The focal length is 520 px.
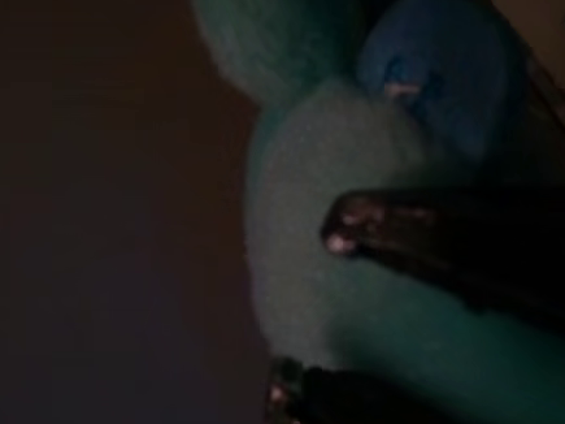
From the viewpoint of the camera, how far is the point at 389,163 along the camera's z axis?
0.071 m

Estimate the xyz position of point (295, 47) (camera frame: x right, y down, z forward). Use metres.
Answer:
(0.002, -0.026, 0.080)

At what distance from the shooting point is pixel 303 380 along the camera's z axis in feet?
0.252

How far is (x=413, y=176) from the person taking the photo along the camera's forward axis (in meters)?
0.070

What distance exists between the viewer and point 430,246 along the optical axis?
6.1 centimetres

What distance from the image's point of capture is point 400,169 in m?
0.070

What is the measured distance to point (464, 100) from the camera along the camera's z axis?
67 millimetres

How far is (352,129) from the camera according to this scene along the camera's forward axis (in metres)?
0.075

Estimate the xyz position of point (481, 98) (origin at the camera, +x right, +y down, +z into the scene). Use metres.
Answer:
(0.026, -0.015, 0.066)

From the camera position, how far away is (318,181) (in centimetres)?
7.9

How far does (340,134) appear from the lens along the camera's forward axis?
76 mm

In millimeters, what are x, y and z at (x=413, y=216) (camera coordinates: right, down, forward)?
(16, 1, 62)
